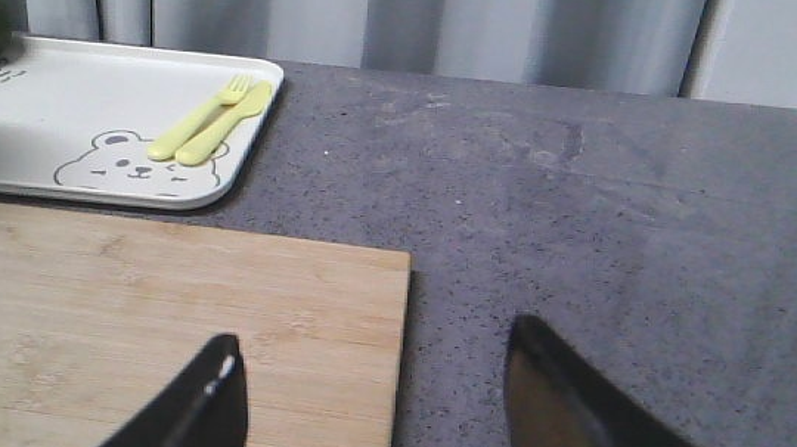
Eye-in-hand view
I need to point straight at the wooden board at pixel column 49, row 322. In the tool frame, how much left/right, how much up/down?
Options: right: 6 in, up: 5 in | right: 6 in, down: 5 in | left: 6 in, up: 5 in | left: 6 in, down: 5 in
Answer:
left: 6 in, down: 5 in
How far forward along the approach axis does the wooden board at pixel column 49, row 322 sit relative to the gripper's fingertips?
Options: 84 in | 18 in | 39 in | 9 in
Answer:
9 in
